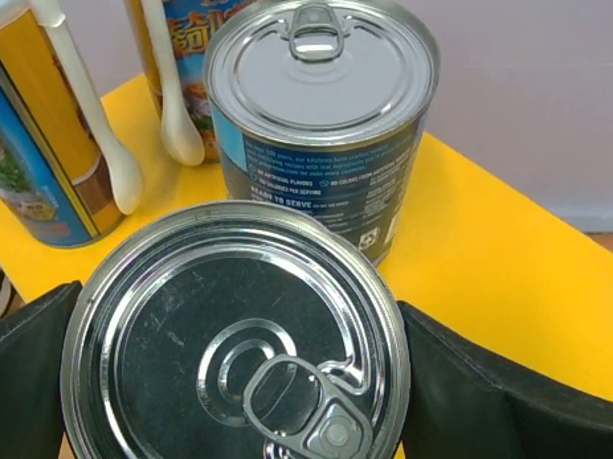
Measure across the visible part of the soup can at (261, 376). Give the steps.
True size ≈ 7.9 cm
Edges: (61, 376), (409, 376)
Size in pixels = 409 - 61 = 348 px
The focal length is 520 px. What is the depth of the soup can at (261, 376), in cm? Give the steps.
Distance = focal length · true size / size in pixels = 520 · 7.9 / 348 = 11.8 cm
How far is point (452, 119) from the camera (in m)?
0.549
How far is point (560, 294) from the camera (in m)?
0.247
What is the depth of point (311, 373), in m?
0.113
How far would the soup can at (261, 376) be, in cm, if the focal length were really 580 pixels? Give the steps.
Distance = focal length · true size / size in pixels = 580 · 7.9 / 348 = 13.2 cm
